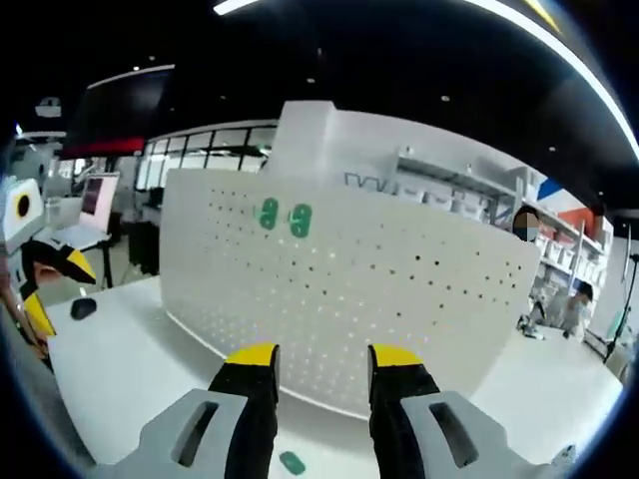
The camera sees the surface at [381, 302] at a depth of 26 centimeters.
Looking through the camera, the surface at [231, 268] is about 33 centimeters away.
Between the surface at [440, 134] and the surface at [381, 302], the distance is 293 centimeters.
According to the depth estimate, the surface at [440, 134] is 221 centimeters from the camera.
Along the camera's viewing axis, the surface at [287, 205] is 28 centimeters out.
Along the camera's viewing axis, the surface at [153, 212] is 196 centimeters out.
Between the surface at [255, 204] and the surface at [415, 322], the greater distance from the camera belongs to the surface at [255, 204].
